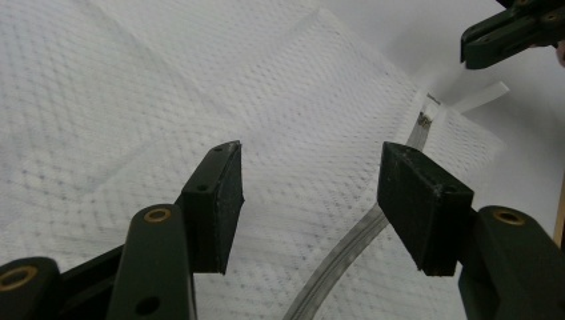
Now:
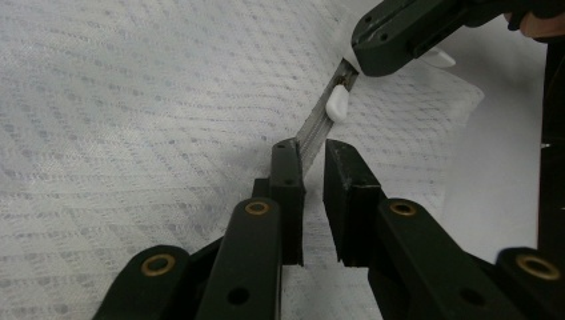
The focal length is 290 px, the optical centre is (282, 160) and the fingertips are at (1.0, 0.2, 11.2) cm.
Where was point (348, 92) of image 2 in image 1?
[426, 131]
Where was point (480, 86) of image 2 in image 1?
[505, 139]
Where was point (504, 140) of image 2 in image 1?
[530, 184]
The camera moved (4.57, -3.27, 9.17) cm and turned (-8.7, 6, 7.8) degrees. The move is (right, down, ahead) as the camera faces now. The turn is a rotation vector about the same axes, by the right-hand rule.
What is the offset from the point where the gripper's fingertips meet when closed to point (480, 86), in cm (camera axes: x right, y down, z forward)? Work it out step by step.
In image 1: (505, 139)
Lens distortion: small, but the shift is too small to rely on once the turn is undone
Depth ≈ 18.6 cm
Right of the camera = (x - centre x) * depth / focal length = (480 - 282) * 18.6 / 290 = 12.7 cm
Down from the camera = (y - centre y) * depth / focal length = (86 - 160) * 18.6 / 290 = -4.7 cm
Offset = (right, down, depth) - fingertips = (12.7, -4.7, 18.6) - (1.0, 0.2, 11.2) = (11.7, -4.9, 7.4) cm
Between the fingers? no
